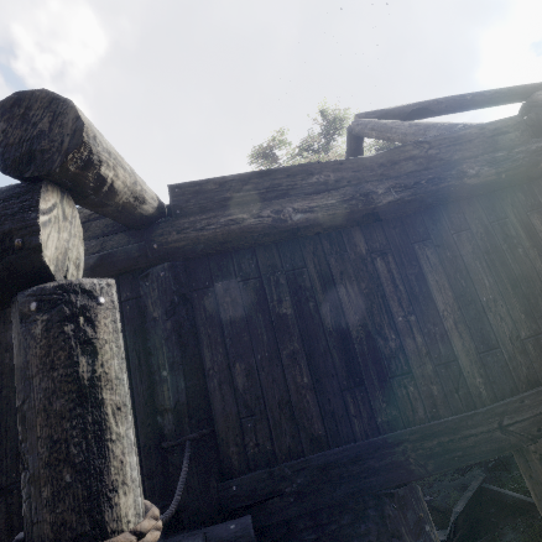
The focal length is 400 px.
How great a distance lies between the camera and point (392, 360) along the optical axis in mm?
3864

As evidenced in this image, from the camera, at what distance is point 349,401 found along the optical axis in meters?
3.75

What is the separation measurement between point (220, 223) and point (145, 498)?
251 cm

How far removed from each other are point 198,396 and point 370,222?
246 centimetres

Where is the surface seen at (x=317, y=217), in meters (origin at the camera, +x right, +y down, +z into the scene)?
(0.49, -0.57, 4.12)

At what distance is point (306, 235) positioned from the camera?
4.16 meters

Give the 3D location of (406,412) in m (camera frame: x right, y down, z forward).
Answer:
(1.27, 1.32, 3.74)

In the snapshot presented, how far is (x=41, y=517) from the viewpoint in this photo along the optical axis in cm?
148

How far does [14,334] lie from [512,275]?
4.37m

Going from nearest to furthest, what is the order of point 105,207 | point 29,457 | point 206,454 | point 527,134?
point 29,457 < point 105,207 < point 206,454 < point 527,134

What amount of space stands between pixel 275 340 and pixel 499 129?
3.67 meters

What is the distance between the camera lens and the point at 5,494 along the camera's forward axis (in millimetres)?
3488

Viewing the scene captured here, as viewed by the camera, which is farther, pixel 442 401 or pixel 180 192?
pixel 180 192

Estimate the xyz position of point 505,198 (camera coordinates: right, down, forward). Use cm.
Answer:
(269, -83, 438)

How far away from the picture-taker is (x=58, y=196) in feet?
6.37

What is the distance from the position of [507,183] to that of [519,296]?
4.29ft

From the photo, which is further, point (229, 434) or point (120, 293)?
point (120, 293)

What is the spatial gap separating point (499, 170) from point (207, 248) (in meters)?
3.37

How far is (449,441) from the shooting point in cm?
365

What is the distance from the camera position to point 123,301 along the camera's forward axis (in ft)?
12.7

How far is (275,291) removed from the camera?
3.93m

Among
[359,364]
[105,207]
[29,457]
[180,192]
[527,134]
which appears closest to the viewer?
[29,457]

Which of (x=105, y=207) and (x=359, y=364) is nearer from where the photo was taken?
(x=105, y=207)
